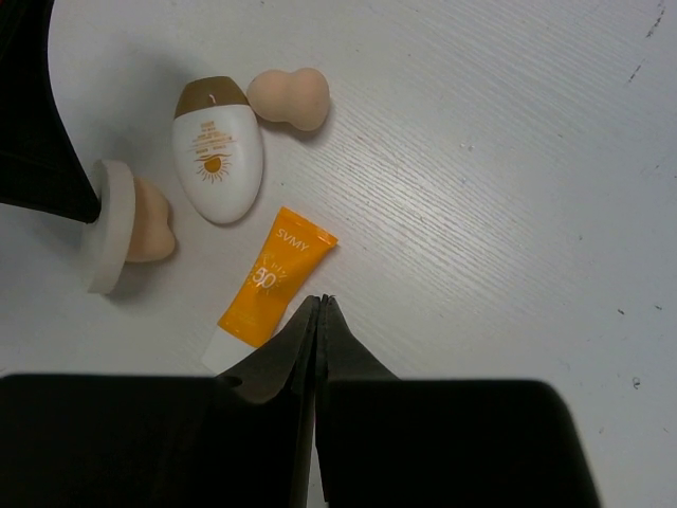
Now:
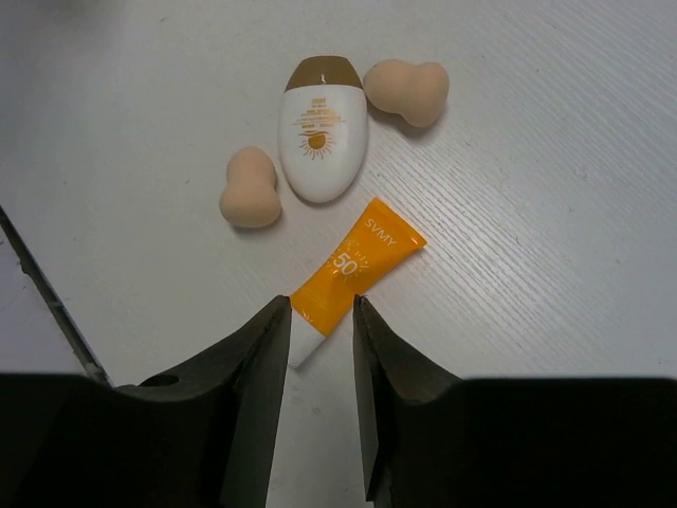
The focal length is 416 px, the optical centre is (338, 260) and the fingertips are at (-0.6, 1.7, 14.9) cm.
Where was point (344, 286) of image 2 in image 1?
[268, 298]
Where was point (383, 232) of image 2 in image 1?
[295, 239]
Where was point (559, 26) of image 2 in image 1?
[420, 10]
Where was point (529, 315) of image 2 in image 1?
[445, 287]
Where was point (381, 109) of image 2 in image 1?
[270, 120]
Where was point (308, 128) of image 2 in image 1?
[202, 153]
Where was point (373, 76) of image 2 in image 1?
[255, 90]
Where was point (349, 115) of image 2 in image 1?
[240, 134]
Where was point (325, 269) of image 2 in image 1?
[246, 287]
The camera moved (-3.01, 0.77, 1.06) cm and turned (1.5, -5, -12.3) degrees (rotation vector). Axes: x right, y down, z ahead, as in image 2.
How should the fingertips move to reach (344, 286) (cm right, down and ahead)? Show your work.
Same point in image 1: (268, 298)
Lens distortion: small
Corrected for the turn = (268, 298) rotated by (-1.5, 5, 12.3) degrees = (297, 297)
Shift in x = 297 - 344 = -47 px
Pixels from centre = 297 - 338 = -41 px
Depth = (focal length * move right - pixels from centre * move ahead) / shift = (416 * (-3.01) - (-41) * 1.06) / (-47) = (-1252.16 - (-43.46)) / (-47) = -1208.7 / (-47) = 25.7 cm
Right of the camera = (x - centre x) * depth / focal length = (344 - 338) * 25.7 / 416 = 0.4 cm
Down from the camera = (y - centre y) * depth / focal length = (286 - 260) * 25.7 / 416 = 1.6 cm
Offset = (right, down, depth) - fingertips = (0.4, 1.6, 25.7) - (-0.6, 1.7, 14.9) = (1.0, -0.1, 10.8) cm
Between the fingers? no
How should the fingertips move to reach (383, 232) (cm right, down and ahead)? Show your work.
Same point in image 1: (295, 239)
Lens distortion: small
Corrected for the turn = (295, 239) rotated by (-1.5, 5, 12.3) degrees = (335, 245)
Shift in x = 335 - 383 = -48 px
Pixels from centre = 335 - 338 = -3 px
Depth = (focal length * move right - pixels from centre * move ahead) / shift = (416 * (-3.01) - (-3) * 1.06) / (-48) = (-1252.16 - (-3.18)) / (-48) = -1248.98 / (-48) = 26.0 cm
Right of the camera = (x - centre x) * depth / focal length = (383 - 338) * 26.0 / 416 = 2.8 cm
Down from the camera = (y - centre y) * depth / focal length = (232 - 260) * 26.0 / 416 = -1.8 cm
Offset = (right, down, depth) - fingertips = (2.8, -1.8, 26.0) - (-0.6, 1.7, 14.9) = (3.4, -3.5, 11.1) cm
Between the fingers? no
